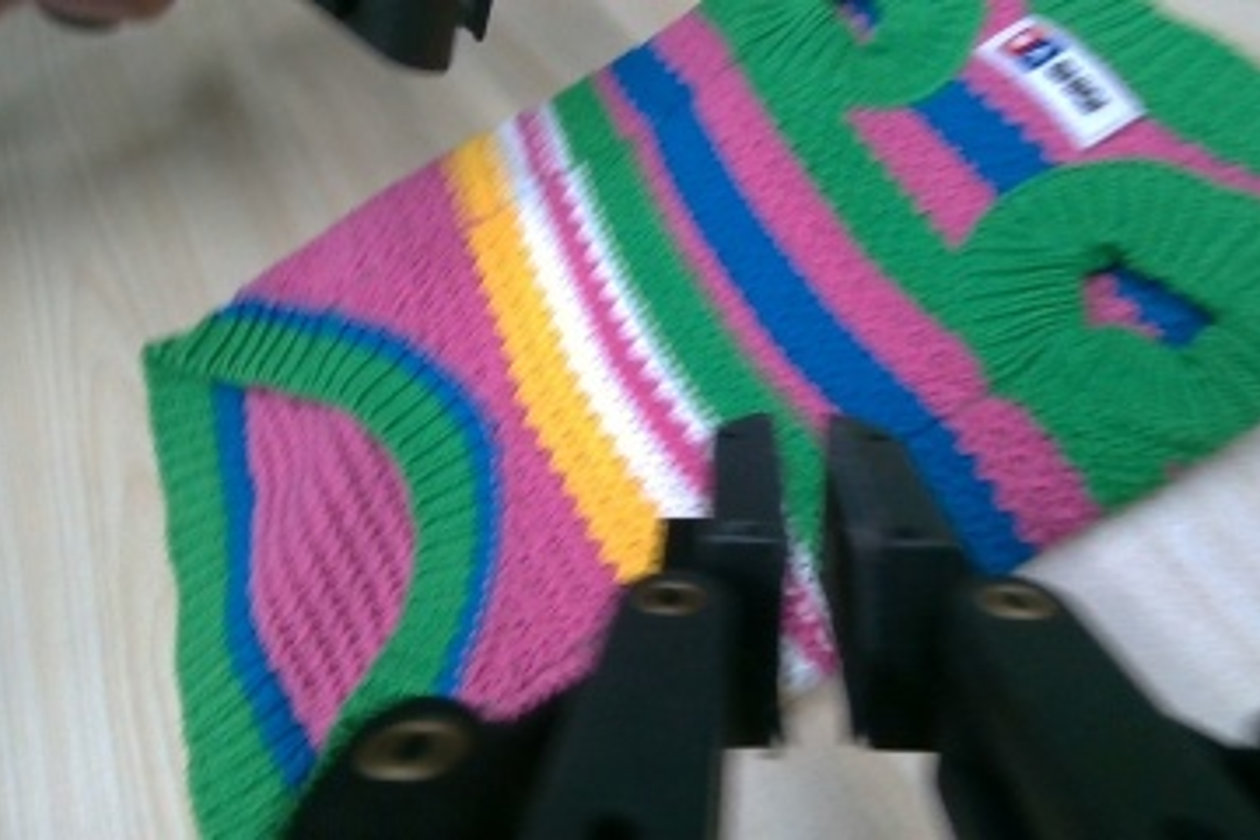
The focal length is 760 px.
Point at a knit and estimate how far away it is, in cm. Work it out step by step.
Position in the image: (796, 229)
Endpoints: (178, 664), (1251, 67)
Span in pixels = √((1251 − 178)² + (664 − 67)²) = 1228 px
Physical span ≈ 26.7 cm
Depth = focal length × physical span ÷ span in pixels = 760 × 26.7 ÷ 1228 = 16.5 cm
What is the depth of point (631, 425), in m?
0.162
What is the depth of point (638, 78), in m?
0.202
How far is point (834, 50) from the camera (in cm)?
18.6
